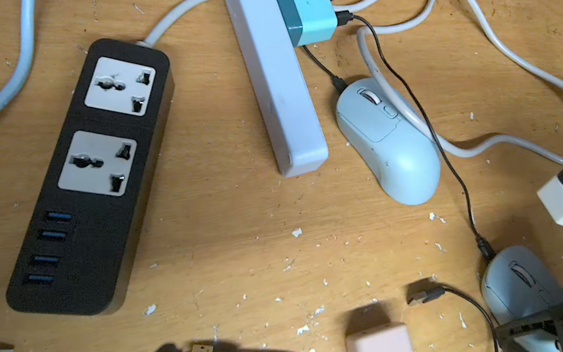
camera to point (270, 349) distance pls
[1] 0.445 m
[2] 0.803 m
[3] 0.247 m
3
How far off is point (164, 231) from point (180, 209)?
0.016 m
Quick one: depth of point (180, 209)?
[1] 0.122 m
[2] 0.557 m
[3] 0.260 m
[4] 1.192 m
3
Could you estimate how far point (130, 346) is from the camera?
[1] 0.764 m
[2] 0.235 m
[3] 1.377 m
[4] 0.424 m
2
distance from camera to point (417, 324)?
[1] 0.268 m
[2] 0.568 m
1
